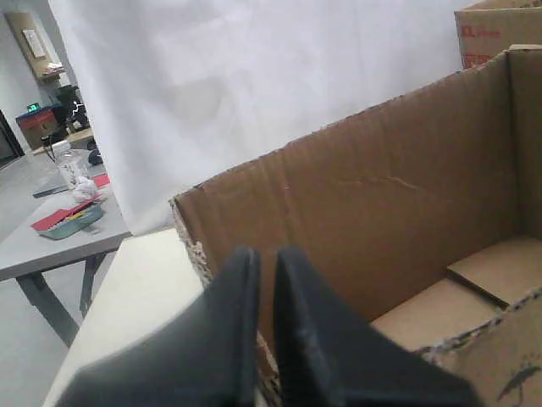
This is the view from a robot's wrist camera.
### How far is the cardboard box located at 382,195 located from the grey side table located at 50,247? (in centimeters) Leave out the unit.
83.6

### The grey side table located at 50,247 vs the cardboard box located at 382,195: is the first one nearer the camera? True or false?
False

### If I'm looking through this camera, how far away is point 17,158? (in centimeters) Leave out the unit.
519.0

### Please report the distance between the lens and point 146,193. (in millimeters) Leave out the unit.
726

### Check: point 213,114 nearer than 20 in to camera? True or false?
False

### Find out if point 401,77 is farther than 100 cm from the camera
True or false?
False

